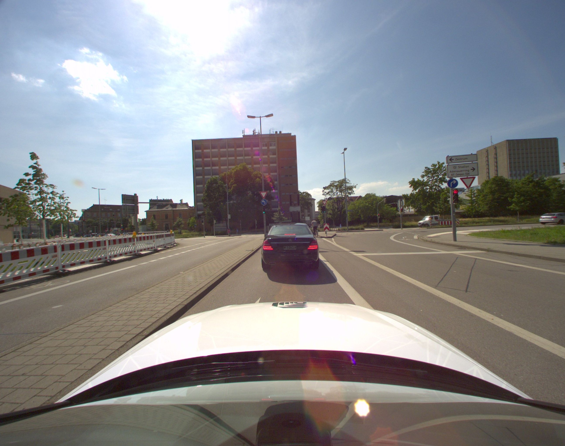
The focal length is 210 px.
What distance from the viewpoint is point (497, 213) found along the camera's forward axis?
52.5 m

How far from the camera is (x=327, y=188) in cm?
7769

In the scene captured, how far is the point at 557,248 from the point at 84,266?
19.6 m

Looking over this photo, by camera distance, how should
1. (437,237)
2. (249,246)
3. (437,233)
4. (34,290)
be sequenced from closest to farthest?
1. (34,290)
2. (249,246)
3. (437,237)
4. (437,233)

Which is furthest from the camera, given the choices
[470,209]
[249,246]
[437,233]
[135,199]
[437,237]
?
[470,209]

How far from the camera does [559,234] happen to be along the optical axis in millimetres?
11193

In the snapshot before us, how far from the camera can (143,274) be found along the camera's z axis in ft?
22.4

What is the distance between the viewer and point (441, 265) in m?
6.94

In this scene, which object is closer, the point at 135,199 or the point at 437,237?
the point at 437,237

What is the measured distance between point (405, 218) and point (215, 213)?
55.5 metres

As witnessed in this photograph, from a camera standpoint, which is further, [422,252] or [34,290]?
[422,252]

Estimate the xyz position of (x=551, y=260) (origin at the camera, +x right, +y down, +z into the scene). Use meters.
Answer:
(9.26, 1.32, 7.38)

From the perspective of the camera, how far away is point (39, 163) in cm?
1160

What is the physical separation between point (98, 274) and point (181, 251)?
19.6 ft

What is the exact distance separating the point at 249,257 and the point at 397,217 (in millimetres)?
63208

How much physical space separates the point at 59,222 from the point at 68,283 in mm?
22383

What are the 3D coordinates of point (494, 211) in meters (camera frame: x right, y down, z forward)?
(52.05, -2.52, 52.82)

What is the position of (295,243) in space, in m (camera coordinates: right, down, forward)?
(0.27, 0.62, 6.14)

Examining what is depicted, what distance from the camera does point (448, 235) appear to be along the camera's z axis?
54.2 ft

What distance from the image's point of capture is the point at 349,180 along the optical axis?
75.5 metres

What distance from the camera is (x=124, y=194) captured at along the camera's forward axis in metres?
25.8

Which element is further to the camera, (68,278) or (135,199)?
(135,199)

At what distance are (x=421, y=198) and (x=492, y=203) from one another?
1809 cm
